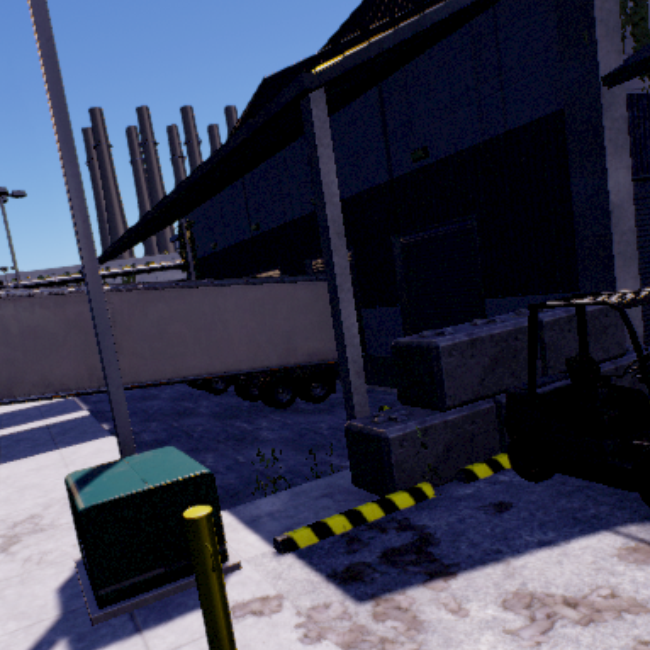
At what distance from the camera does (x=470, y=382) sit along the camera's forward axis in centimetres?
774

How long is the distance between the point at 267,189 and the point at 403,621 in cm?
1920

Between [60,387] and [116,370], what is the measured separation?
26.5ft

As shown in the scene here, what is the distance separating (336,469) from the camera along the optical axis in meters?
10.1

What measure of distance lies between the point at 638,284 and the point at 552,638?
8.68 metres

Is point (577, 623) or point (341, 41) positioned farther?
point (341, 41)

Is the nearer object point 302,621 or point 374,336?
point 302,621

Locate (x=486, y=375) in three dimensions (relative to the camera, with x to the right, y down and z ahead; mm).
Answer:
(2195, 746, 7893)

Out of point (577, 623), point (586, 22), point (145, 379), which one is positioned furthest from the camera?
point (145, 379)

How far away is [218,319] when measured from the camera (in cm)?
1540

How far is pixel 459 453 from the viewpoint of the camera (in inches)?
300

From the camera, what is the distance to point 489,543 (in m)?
5.60

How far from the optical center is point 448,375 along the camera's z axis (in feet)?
24.7

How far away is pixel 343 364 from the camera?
315 inches

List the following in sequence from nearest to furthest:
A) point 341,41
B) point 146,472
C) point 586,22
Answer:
point 146,472 → point 586,22 → point 341,41

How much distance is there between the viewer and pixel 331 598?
487 cm

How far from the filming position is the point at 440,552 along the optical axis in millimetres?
5521

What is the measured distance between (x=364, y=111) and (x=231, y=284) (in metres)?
6.15

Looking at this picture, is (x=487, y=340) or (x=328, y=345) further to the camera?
(x=328, y=345)

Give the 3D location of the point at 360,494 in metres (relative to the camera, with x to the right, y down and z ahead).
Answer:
(0.47, 2.38, 7.50)

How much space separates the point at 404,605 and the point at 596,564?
1.78m

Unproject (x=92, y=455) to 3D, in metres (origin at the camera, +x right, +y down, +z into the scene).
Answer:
(-4.83, 2.72, 10.57)

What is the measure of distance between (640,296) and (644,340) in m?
6.30
